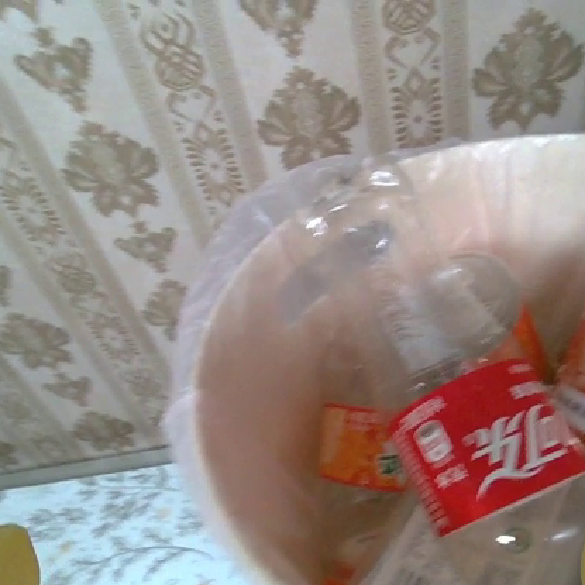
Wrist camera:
Question: Going by the photo, to move the red-labelled bottle at (481,443) to where the orange-labelled bottle at (358,443) is, would you go right or left?
Answer: Left.

Question: depth check: moving the orange-labelled bottle at (358,443) to the red-labelled bottle at (481,443), does it go closer to the camera or farther from it?
Answer: Closer.

